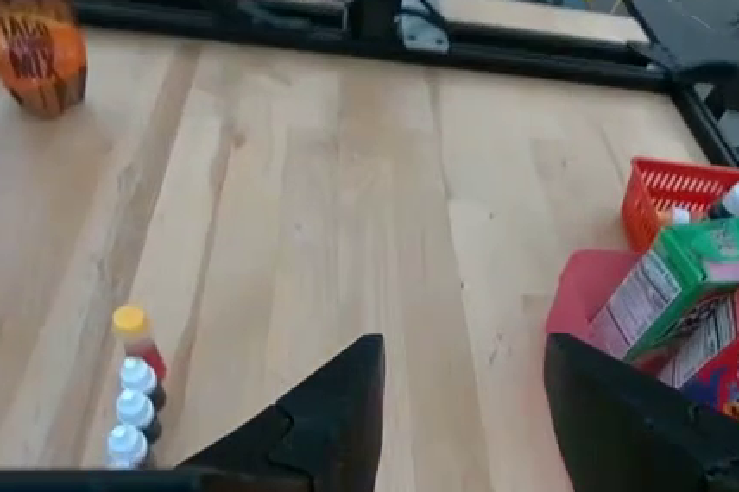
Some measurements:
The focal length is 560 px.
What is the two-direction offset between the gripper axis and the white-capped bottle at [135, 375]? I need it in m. It's 0.157m to the left and 0.108m down in the gripper's frame.
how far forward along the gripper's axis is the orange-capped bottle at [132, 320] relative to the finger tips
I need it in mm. About 169mm.
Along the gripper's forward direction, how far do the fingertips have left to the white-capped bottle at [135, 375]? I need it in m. Roughly 0.163m.
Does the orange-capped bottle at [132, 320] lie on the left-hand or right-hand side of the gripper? Confirmed: left.
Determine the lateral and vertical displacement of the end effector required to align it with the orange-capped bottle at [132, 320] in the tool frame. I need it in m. Go 0.157m to the left and 0.078m down.
